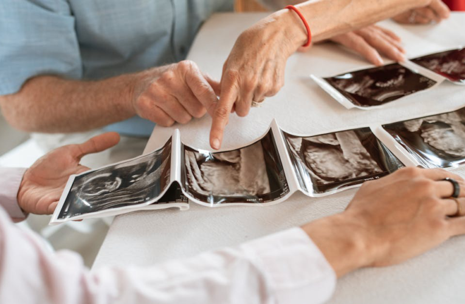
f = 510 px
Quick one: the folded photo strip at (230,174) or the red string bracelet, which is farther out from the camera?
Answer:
The red string bracelet
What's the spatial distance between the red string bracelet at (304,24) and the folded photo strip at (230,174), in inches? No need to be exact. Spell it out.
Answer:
Eight inches
